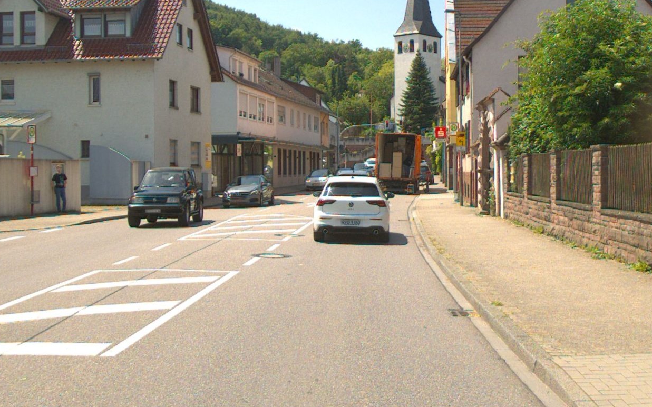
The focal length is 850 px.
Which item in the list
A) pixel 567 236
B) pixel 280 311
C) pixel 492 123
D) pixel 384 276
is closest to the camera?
pixel 280 311

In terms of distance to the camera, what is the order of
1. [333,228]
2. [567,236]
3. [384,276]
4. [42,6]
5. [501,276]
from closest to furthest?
1. [501,276]
2. [384,276]
3. [567,236]
4. [333,228]
5. [42,6]

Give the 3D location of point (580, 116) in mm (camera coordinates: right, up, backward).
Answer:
(5633, 1847, -18610)

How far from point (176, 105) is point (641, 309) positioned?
3779 cm

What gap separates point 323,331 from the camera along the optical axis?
8.34 meters

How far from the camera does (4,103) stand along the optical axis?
140ft

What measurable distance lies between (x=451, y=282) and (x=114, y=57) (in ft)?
105

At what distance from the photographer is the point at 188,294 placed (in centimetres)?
1085

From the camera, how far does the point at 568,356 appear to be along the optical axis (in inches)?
272

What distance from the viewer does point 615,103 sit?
18.9 meters

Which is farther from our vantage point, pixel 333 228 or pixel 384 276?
pixel 333 228

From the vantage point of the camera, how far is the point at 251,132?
5826 centimetres

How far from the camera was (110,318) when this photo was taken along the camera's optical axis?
8896 millimetres

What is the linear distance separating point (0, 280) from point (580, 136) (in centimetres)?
1212

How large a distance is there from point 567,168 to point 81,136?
2995 cm

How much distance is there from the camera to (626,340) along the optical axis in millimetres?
7420

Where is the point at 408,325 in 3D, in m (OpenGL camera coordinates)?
(0.85, -1.19, -8.77)

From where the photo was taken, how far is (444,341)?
8.01 m

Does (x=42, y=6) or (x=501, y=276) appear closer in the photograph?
(x=501, y=276)

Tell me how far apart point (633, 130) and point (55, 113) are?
104ft

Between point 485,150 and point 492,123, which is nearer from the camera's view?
point 492,123

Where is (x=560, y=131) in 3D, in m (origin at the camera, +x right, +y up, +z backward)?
(5.54, 1.62, -19.86)

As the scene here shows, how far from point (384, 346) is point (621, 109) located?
12.2m
